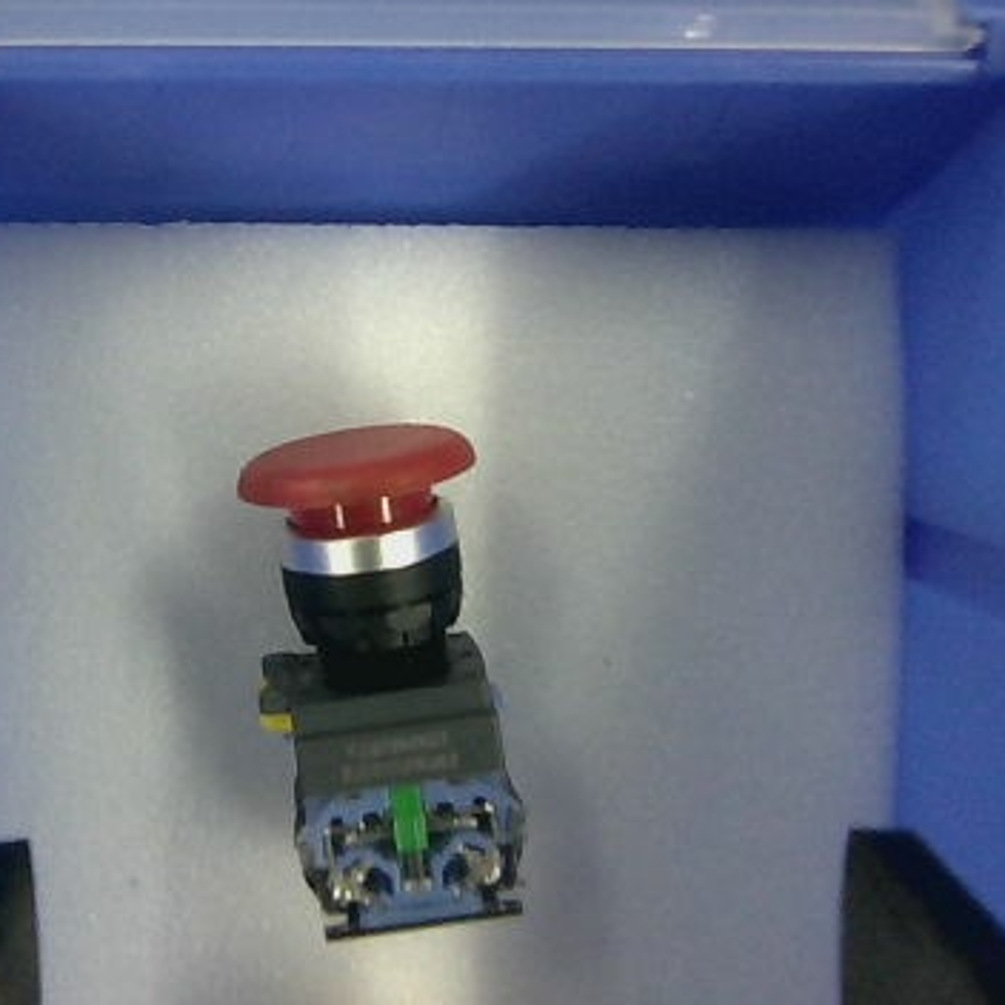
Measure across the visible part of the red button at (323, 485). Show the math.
True size ~ 3.6 cm
Edge pixels: (241, 495), (462, 469)
Size in pixels = sqrt((462 - 241)**2 + (495 - 469)**2) = 223 px
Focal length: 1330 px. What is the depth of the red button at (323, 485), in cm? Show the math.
Depth = focal length * true size / size in pixels = 1330 * 3.6 / 223 = 21.5 cm
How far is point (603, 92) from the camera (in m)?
0.202
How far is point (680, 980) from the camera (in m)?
0.247
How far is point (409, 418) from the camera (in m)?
0.240
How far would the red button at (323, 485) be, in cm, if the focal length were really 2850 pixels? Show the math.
Depth = focal length * true size / size in pixels = 2850 * 3.6 / 223 = 46.0 cm
